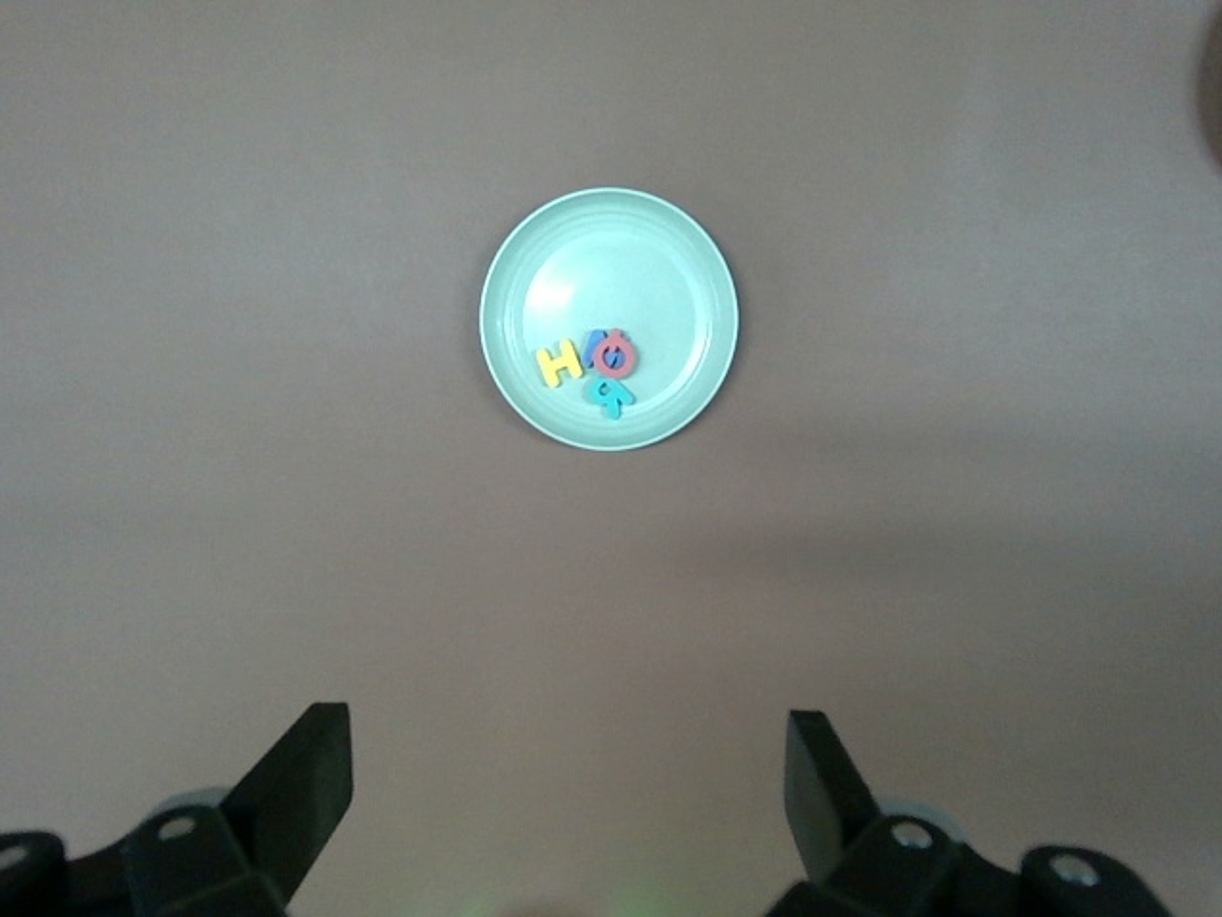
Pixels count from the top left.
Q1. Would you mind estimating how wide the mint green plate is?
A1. Just about 200 millimeters.

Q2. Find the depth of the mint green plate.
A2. Close to 585 millimeters.

